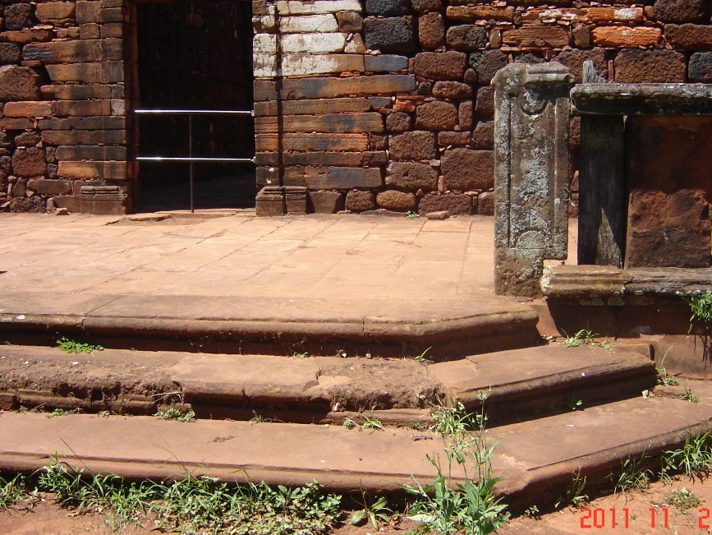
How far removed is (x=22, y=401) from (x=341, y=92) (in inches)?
213

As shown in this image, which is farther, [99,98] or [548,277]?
[99,98]

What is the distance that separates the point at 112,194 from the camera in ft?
28.5

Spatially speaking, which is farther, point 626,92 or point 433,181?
point 433,181

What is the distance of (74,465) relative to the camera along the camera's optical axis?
291 cm

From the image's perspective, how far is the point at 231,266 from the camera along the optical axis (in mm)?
5198

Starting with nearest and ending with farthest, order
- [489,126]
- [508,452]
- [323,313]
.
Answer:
[508,452] → [323,313] → [489,126]

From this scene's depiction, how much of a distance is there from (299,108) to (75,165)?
2621 mm

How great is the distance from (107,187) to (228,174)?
5.66 metres

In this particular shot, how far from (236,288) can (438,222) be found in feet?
11.9

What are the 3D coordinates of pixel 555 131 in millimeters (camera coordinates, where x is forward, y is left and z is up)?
(3962, -1000, 683)

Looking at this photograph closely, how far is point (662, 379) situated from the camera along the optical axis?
384 cm

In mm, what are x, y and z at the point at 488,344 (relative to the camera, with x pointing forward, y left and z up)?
(3731, -622, -363)

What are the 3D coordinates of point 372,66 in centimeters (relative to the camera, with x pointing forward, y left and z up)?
(804, -17, 203)

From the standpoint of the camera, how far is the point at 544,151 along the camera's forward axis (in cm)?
398

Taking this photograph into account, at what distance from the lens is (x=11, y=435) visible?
124 inches

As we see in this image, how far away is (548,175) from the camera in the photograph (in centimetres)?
400

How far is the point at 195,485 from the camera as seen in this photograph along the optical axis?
2.83 m

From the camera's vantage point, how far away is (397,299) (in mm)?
4014

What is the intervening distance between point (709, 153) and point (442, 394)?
1839 mm

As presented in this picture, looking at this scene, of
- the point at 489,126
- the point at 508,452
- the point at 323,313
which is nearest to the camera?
the point at 508,452

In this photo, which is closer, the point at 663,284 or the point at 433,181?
the point at 663,284

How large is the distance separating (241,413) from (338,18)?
18.7 ft
